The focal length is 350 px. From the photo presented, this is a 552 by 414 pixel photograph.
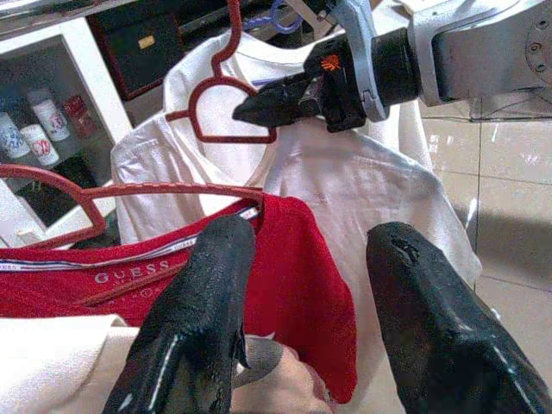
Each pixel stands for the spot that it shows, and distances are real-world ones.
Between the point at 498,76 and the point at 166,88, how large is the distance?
1.281 feet

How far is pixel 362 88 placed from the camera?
8.96 inches

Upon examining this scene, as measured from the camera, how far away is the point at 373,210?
310 millimetres

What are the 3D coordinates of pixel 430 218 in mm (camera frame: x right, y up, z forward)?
(130, -9, 297)

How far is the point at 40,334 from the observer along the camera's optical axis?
13.0 cm

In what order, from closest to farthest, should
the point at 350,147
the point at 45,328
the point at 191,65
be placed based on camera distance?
the point at 45,328 < the point at 350,147 < the point at 191,65

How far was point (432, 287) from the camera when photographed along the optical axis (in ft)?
0.220

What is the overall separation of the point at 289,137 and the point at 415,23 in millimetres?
131

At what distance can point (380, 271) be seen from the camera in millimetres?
89

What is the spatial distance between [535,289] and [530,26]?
0.993 m

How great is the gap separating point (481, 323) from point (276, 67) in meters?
0.389

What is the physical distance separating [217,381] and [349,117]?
22.1 centimetres

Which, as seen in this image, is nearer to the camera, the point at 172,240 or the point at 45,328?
the point at 45,328

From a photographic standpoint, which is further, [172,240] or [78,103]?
[78,103]

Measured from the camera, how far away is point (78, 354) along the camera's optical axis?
129mm

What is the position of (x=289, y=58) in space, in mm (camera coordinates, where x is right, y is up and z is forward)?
(13, 173, 404)

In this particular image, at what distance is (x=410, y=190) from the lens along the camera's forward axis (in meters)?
0.298

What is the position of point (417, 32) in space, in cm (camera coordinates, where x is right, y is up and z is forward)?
(8.3, 10.5, 20.8)

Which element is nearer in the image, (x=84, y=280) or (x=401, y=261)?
(x=401, y=261)

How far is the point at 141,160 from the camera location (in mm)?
434

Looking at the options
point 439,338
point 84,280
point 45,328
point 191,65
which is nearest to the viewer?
point 439,338

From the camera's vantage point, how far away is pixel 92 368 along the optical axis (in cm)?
13.1

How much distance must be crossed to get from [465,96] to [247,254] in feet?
0.621
